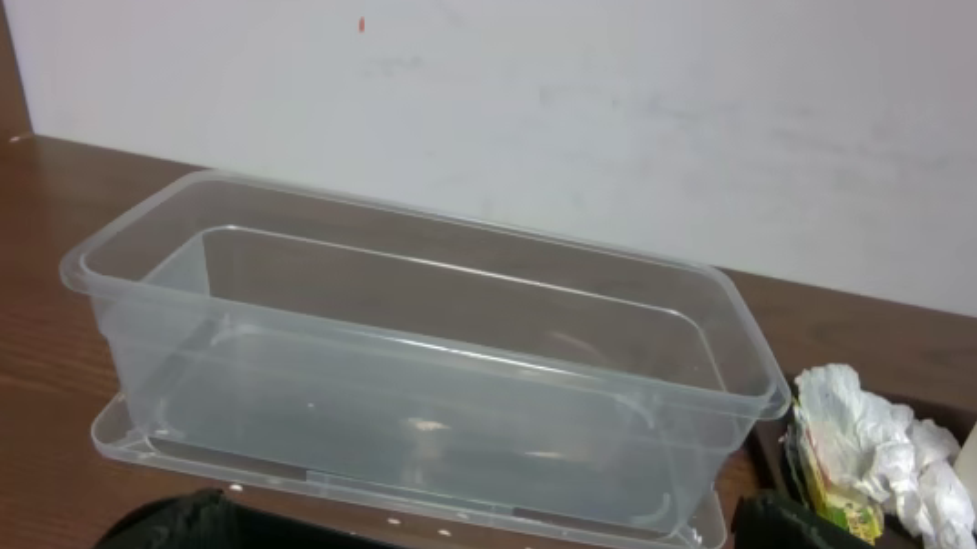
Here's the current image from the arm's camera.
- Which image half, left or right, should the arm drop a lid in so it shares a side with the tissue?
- right
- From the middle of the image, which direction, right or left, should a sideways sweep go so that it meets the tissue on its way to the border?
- right
